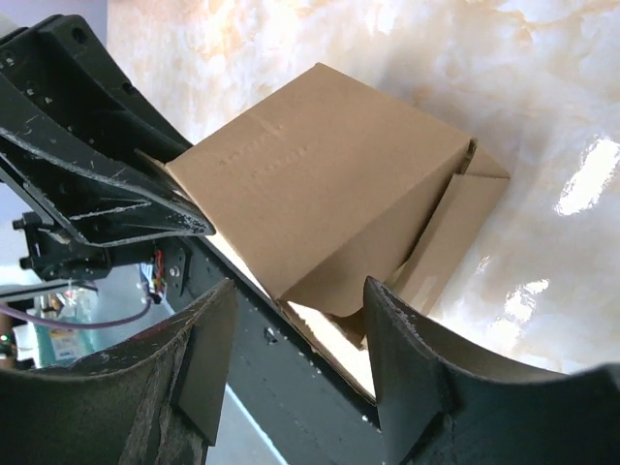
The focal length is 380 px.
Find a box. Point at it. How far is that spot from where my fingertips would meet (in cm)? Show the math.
Where the fingertips would meet: at (300, 287), depth ≈ 14.9 cm
Box: at (332, 181), depth ≈ 16.0 cm
Ahead = object depth − fingertip depth = 16.0 − 14.9 = 1.1 cm
Right of the fingertips ≈ 1.3 cm
Down from the fingertips ≈ -4.3 cm
Straight-line distance = √(ahead² + right² + down²) = √(1.1² + 1.3² + (-4.3)²) = 4.6 cm
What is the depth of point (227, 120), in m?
0.381
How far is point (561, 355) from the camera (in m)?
0.190
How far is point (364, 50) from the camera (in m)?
0.253
